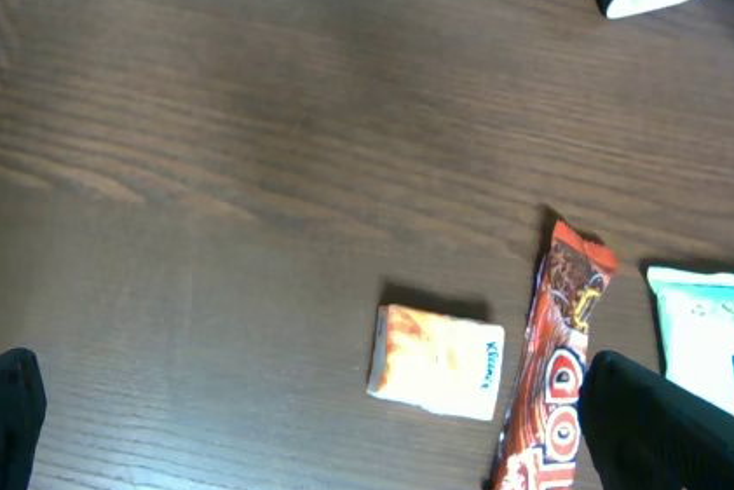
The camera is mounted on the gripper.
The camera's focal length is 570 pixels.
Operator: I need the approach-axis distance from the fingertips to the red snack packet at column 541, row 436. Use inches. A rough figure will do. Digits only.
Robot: 6
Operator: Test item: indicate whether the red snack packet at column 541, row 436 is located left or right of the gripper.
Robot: right
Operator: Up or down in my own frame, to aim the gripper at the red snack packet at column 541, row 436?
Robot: down
